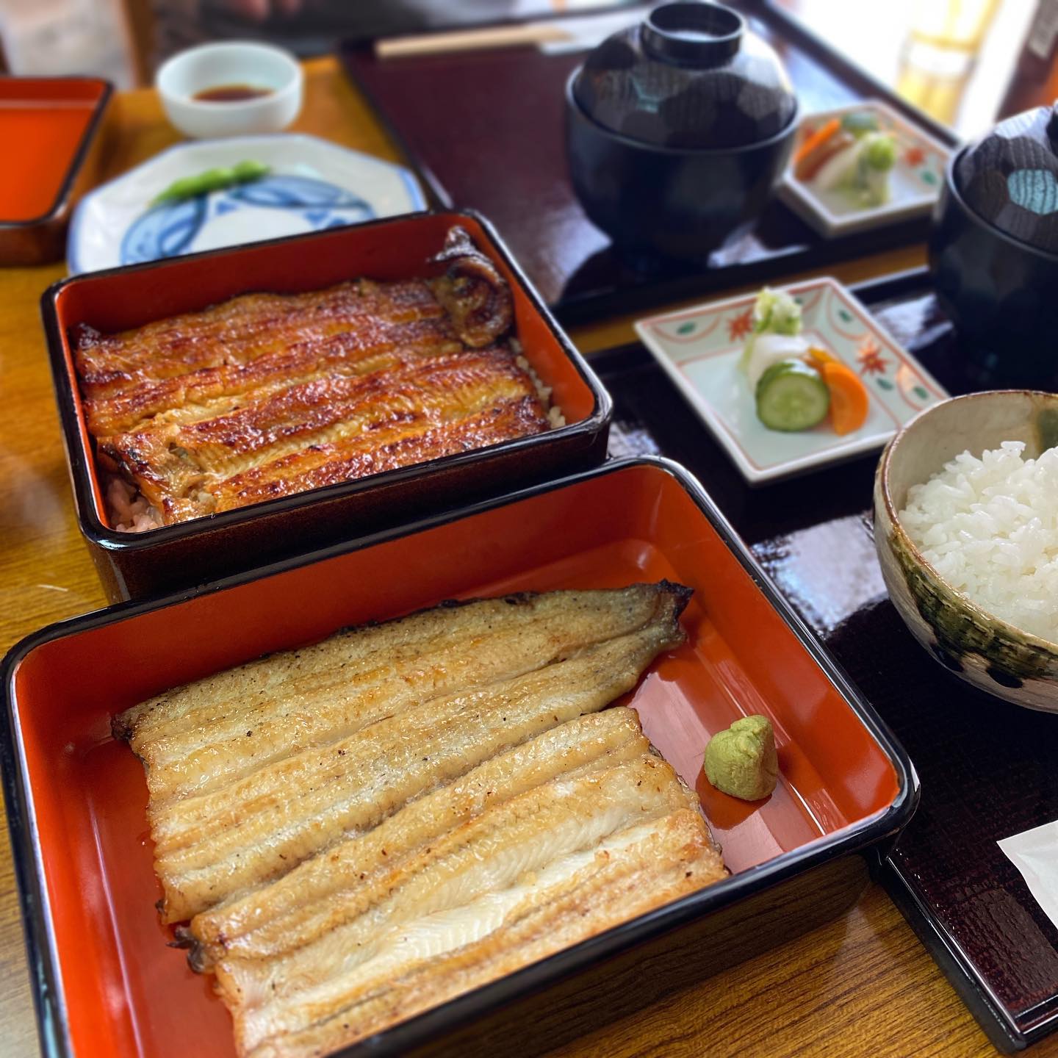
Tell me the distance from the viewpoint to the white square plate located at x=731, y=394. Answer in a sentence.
The distance from the camera to the white square plate located at x=731, y=394 is 50.6 centimeters.
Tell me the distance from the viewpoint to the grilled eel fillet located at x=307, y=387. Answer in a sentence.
The distance from the camera to the grilled eel fillet located at x=307, y=387 is 45.8 centimeters.
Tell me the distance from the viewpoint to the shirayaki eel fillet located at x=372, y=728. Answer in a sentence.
The distance from the camera to the shirayaki eel fillet located at x=372, y=728 is 39.5 centimeters.
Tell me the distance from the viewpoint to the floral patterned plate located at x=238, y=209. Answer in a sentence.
The distance from the camera to the floral patterned plate located at x=238, y=209 is 57.0 centimeters.
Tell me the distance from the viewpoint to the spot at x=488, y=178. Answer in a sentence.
The distance from the camera to the spot at x=488, y=178 is 59.7 centimeters.
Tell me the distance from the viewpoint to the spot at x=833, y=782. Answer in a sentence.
The distance from the camera to the spot at x=833, y=782 is 39.2 centimeters.
